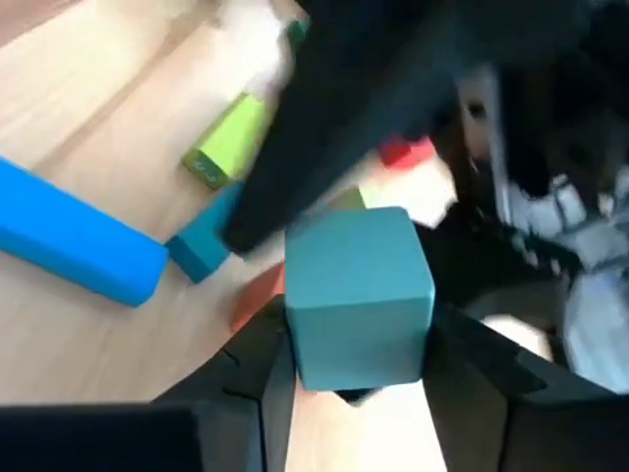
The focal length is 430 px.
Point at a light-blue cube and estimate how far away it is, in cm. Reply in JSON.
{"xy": [361, 286], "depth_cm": 8.5}
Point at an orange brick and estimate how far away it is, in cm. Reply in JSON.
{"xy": [273, 283], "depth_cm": 18.9}
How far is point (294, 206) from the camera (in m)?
0.08
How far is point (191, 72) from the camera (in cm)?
26.0
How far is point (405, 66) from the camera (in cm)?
7.8
